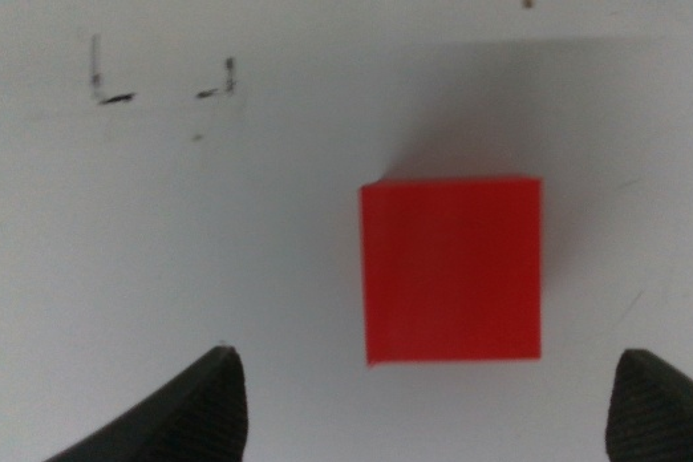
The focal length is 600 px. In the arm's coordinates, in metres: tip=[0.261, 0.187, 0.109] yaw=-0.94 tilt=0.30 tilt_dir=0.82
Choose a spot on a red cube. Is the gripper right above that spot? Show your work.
Red cube: pixel (454, 271)
Going straight down, the gripper lands at: (422, 344)
Gap right in the picture ≈ 0.009 m
Gap up in the picture ≈ 0.021 m
Picture right, in the arm's axes = (cos(yaw), sin(yaw)) = (cos(-0.94), sin(-0.94)) = (0.590, -0.808)
Picture up, in the arm's axes = (-sin(yaw), cos(yaw)) = (0.808, 0.590)
Move = gap right · picture right + gap up · picture up = 0.009 · (0.590, -0.808) + 0.021 · (0.808, 0.590) = (0.022, 0.005) m
Goal = tip + move = (0.261, 0.187) + (0.022, 0.005) = (0.283, 0.192) m
Length of the move = √(0.022² + 0.005²) = 0.023 m
Lined up (within 0.02 m)? 0.023 ≥ 0.02, so no
